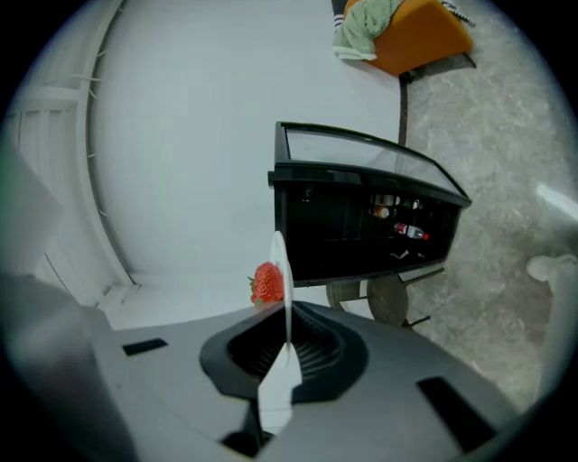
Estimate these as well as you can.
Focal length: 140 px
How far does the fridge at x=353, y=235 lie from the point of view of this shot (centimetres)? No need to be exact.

76 centimetres

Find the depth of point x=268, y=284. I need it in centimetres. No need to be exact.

12 centimetres

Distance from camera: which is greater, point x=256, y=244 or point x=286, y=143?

Point x=256, y=244

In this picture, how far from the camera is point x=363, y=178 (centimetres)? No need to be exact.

31 centimetres

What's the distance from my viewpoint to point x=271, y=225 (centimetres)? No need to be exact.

94 centimetres

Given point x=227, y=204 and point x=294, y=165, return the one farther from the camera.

Point x=227, y=204

